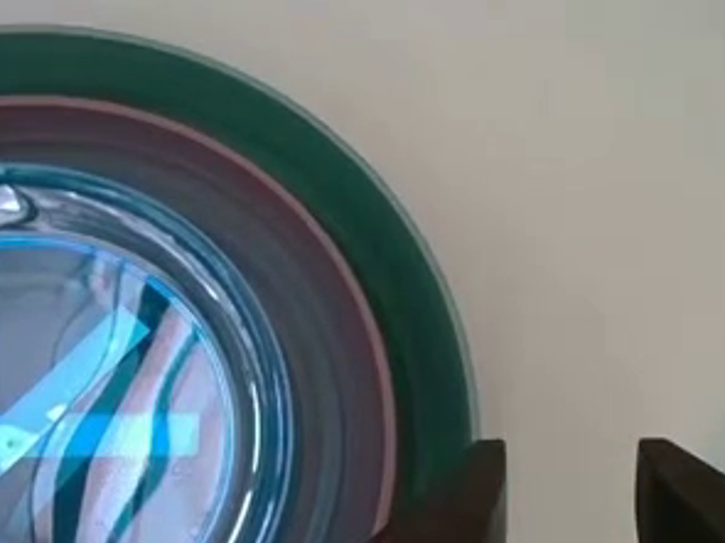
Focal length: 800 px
From the camera's viewpoint, the closer of the spot at pixel (686, 143) and the spot at pixel (212, 313) is the spot at pixel (212, 313).
In camera coordinates, the spot at pixel (509, 411) has a depth of 0.260 m.
From the viewpoint of this photo, the spot at pixel (605, 386) is 0.263 m away.
The camera is separated from the spot at pixel (305, 151) by 0.252 m.
The distance of the spot at pixel (686, 143) from the spot at pixel (212, 313) is about 0.180 m.
